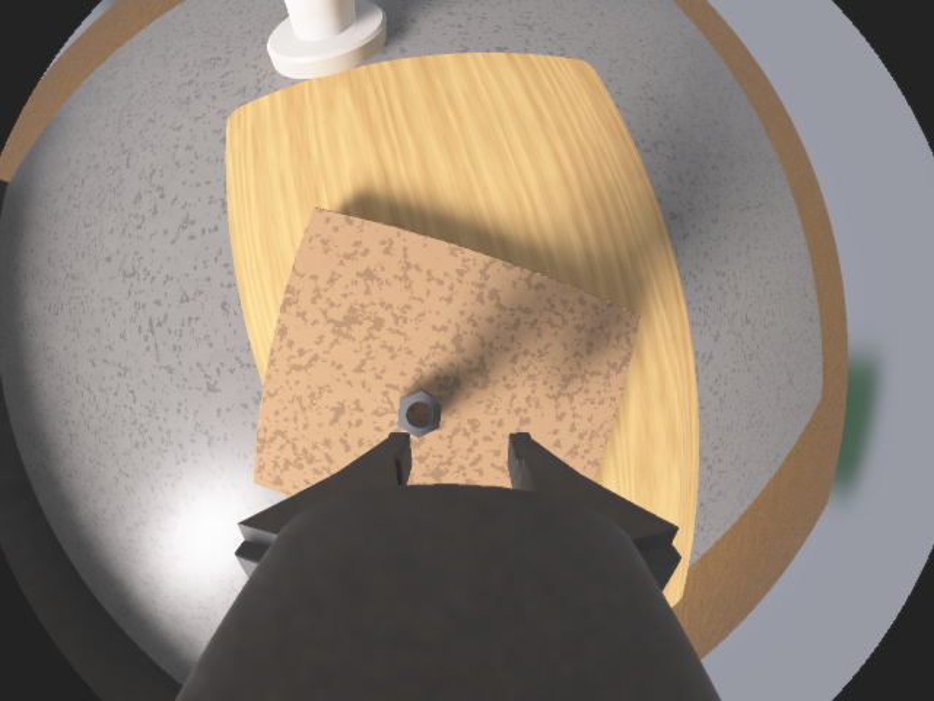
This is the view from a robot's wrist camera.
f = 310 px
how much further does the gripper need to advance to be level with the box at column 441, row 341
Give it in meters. 0.031 m
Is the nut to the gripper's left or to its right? left
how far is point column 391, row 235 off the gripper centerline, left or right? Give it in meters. left: 0.033 m
